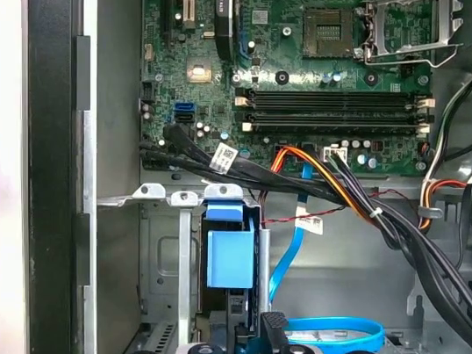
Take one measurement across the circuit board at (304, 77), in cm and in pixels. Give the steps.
Physical span ≈ 24.3 cm
Edge pixels: (141, 77), (430, 77)
Span in the image = 430 - 141 = 289 px
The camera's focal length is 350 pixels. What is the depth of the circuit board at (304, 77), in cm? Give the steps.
Distance = focal length · physical span / span in the image = 350 · 24.3 / 289 = 29.4 cm
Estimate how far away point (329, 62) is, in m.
0.293
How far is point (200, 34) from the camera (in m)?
0.295
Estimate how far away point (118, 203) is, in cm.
16.2
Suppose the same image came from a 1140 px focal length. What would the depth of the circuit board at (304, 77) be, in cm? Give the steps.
Distance = focal length · physical span / span in the image = 1140 · 24.3 / 289 = 95.9 cm
